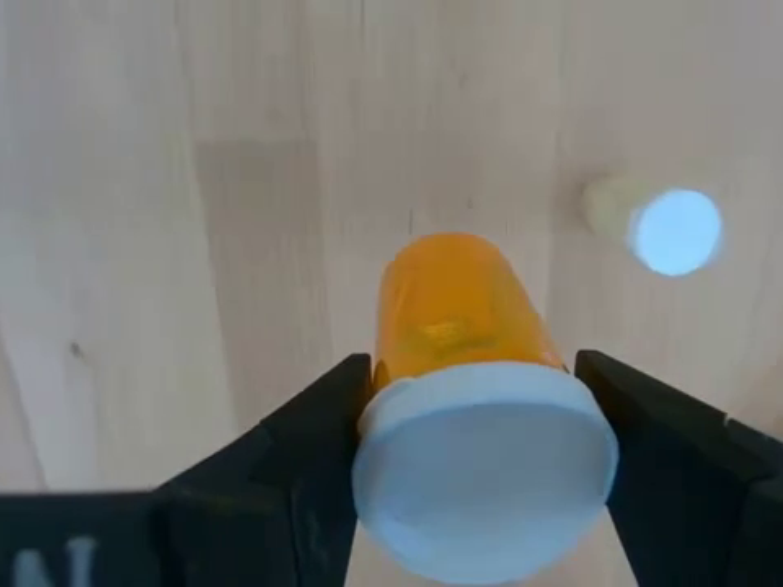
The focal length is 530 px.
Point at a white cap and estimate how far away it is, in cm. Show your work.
Pixel: (483, 470)
Opposite edges: (353, 472), (614, 472)
Size in the image = 614 - 353 = 261 px
Physical size ≈ 4.2 cm
Depth = focal length × physical size / size in the image = 530 × 4.2 / 261 = 8.5 cm
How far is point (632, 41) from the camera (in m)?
0.196
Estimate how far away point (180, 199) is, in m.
0.209
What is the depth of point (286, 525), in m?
0.061
